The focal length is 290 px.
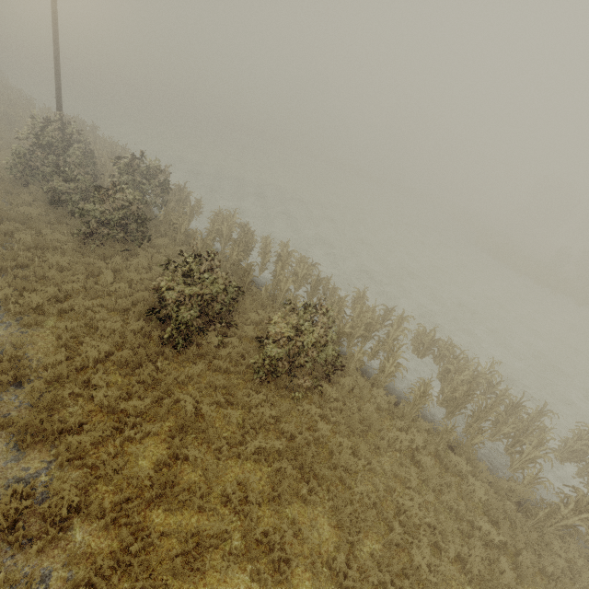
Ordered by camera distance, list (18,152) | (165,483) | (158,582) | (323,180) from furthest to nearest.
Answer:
(323,180) → (18,152) → (165,483) → (158,582)

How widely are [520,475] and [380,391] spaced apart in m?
4.93

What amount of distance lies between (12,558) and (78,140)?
20.6 metres

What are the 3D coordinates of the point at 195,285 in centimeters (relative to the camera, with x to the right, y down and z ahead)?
(-295, -26, 877)

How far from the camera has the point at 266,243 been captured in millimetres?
16000

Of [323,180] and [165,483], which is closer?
[165,483]

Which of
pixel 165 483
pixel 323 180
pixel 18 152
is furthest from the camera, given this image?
pixel 323 180

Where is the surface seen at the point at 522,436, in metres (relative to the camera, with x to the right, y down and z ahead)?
(7.46, 4.66, 9.65)

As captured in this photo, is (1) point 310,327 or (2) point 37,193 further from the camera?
(2) point 37,193

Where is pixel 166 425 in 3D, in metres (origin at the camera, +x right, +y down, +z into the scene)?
(-3.24, 3.31, 7.43)

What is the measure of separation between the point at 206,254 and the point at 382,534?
886 cm

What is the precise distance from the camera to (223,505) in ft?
20.8

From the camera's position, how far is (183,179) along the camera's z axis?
26234 millimetres

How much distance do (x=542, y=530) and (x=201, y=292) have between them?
11.4 meters

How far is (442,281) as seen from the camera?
24.1 metres

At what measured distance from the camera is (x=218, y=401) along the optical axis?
827 cm

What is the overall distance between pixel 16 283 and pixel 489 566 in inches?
580

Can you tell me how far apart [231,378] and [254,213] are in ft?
57.8

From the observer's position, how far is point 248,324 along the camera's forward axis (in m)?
11.7

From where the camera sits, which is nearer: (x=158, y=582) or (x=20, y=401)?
(x=158, y=582)
